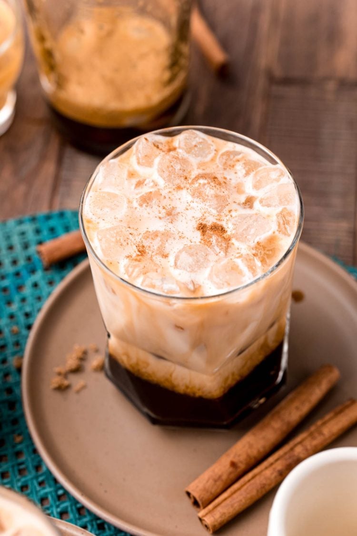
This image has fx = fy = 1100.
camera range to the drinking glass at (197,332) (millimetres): 413
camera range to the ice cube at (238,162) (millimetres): 442
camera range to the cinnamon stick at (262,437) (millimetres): 463
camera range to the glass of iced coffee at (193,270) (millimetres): 408
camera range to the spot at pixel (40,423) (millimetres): 471
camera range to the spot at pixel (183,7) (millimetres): 595
